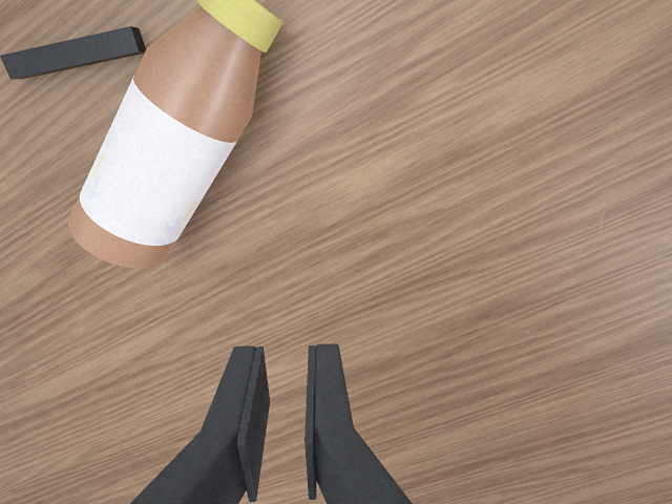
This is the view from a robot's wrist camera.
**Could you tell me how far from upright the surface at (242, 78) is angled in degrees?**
31°.

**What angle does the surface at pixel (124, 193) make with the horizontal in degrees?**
1°.

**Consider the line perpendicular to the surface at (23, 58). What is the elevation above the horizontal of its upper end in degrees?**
90°.

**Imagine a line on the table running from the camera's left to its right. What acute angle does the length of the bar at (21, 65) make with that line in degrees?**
10°.

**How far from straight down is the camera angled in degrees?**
24°.

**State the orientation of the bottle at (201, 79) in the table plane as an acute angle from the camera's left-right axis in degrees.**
54°.

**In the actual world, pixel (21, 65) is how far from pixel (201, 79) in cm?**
10.5 centimeters.

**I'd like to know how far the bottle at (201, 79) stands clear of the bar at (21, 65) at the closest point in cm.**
1.5 centimeters.

